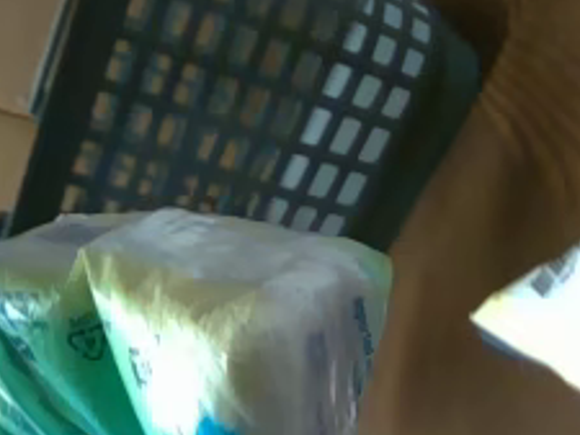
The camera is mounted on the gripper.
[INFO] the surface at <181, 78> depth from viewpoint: 532 mm
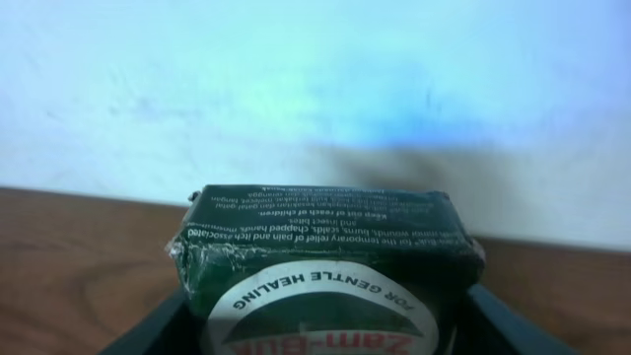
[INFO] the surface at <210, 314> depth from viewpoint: 69 mm
